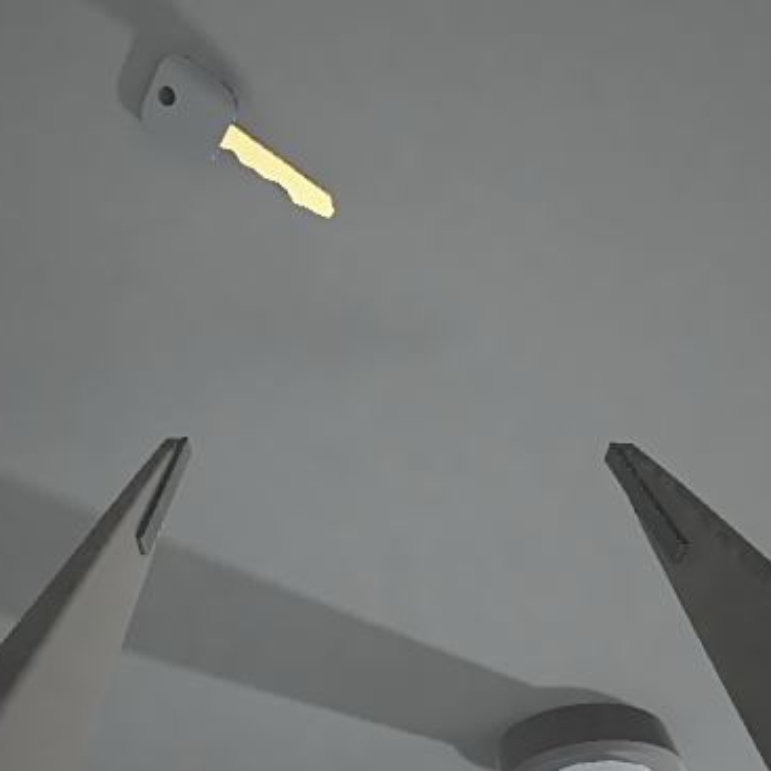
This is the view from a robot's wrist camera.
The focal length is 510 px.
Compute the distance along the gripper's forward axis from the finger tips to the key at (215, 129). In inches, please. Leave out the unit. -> 1.9
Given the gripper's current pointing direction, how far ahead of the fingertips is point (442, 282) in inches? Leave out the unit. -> 2.0
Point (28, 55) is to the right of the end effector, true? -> no
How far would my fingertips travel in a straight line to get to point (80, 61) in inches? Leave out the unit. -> 4.3
